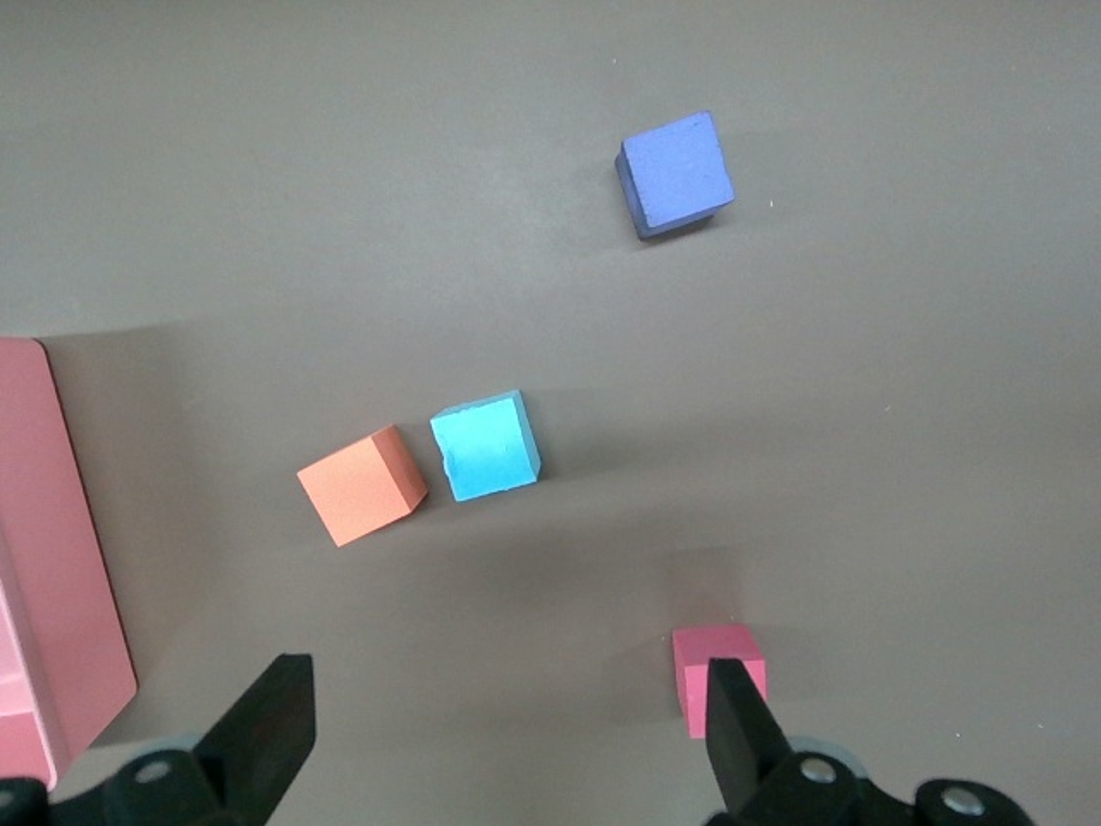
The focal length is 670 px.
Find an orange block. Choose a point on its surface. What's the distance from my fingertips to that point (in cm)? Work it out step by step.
Where the fingertips would meet: pixel (514, 672), depth ≈ 16.4 cm
Orange block: pixel (362, 489), depth ≈ 45.8 cm
Forward = object depth − fingertip depth = 45.8 − 16.4 = 29.4 cm
Right of the fingertips ≈ -12.3 cm
Down from the fingertips ≈ -1.5 cm
Distance = √(forward² + right² + down²) = √(29.4² + (-12.3)² + (-1.5)²) = 31.9 cm
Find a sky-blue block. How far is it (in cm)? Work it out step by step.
Location: (484, 437)
Edge pixels: (473, 401), (500, 491)
Size in pixels = √((500 − 473)² + (491 − 401)²) = 94 px
True size ≈ 6.4 cm
Depth = focal length × true size ÷ size in pixels = 670 × 6.4 ÷ 94 = 45.6 cm
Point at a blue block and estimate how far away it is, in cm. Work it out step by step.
Location: (671, 167)
Edge pixels: (658, 127), (690, 222)
Size in pixels = √((690 − 658)² + (222 − 127)²) = 100 px
True size ≈ 6.2 cm
Depth = focal length × true size ÷ size in pixels = 670 × 6.2 ÷ 100 = 41.5 cm
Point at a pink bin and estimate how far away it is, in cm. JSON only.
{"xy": [66, 671], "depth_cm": 46.5}
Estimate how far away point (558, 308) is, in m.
0.498
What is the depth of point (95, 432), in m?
0.517
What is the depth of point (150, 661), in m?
0.548
